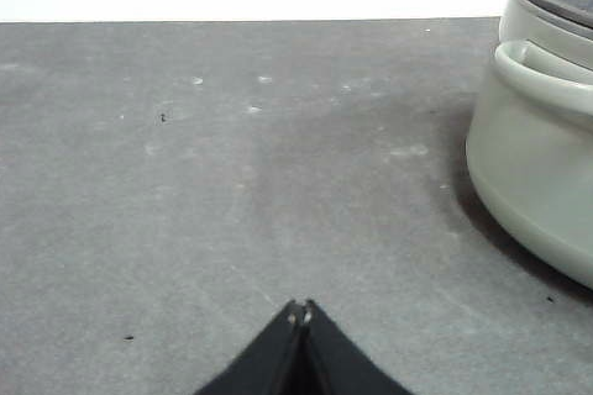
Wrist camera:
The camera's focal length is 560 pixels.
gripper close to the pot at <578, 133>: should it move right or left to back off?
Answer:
Left.
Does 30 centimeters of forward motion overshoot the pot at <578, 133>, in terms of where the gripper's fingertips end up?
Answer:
Yes.
